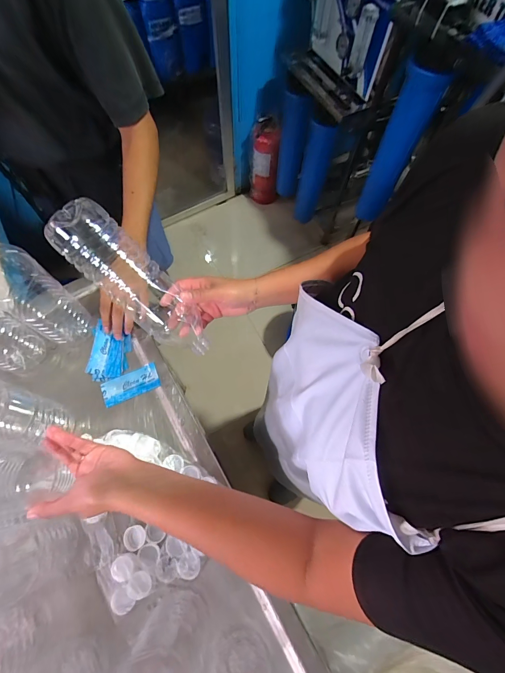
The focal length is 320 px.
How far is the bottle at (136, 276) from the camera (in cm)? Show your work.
Endpoints: (59, 210), (204, 353)
True size: about 28.7 cm
Size in the image = sqrt((204 - 59)^2 + (353 - 210)^2) = 204 px
Distance from the camera = focal length * true size / size in the image = 320 * 28.7 / 204 = 45.0 cm
